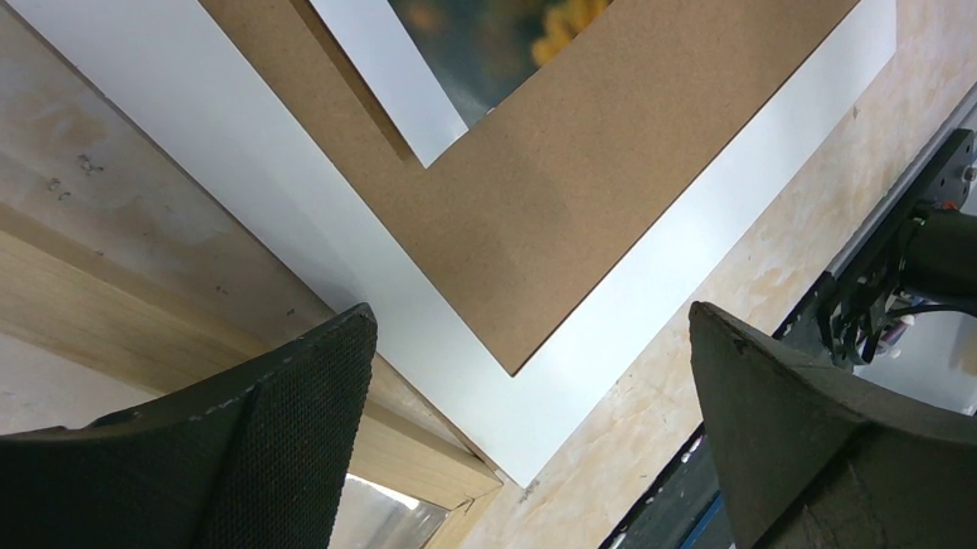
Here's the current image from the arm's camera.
The wood strip at pixel column 78, row 306 is located 0.099 metres from the end effector's fingertips.
